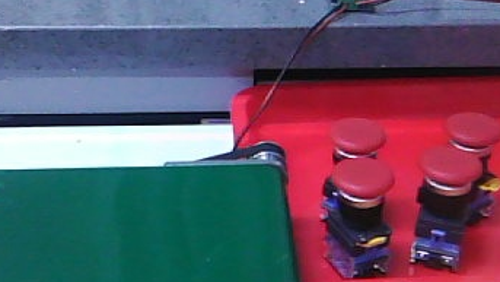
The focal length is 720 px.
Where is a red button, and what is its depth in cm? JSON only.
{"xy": [365, 177], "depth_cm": 43.3}
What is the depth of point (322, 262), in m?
0.48
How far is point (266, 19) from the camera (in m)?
0.59
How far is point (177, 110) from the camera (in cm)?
64.9
